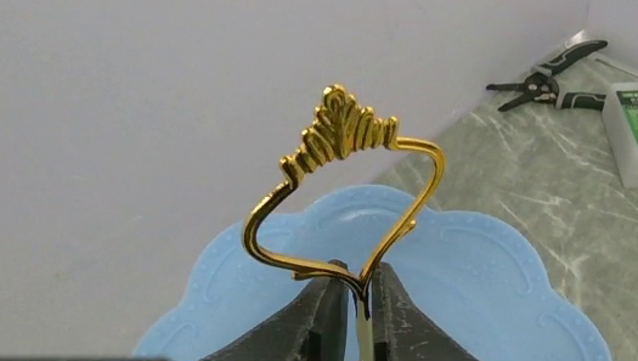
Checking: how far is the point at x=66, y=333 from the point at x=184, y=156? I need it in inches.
6.2 inches or so.
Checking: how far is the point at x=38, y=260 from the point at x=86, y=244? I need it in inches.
1.2 inches or so.
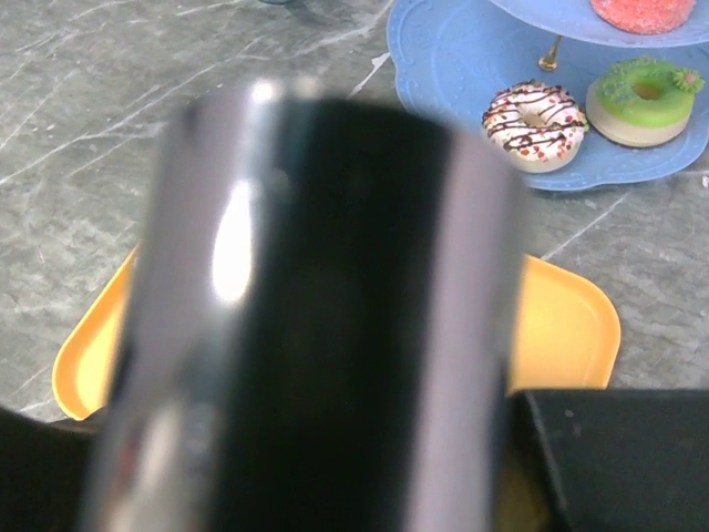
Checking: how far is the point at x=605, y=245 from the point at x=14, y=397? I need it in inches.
15.9 inches or so.
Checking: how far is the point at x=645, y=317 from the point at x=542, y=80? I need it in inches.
7.8 inches or so.
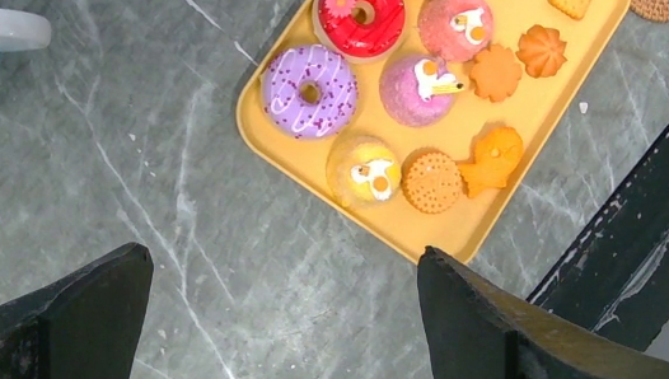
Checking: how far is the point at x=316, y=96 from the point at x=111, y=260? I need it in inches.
11.6 inches or so.
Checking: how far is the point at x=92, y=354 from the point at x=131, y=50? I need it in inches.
12.6 inches or so.
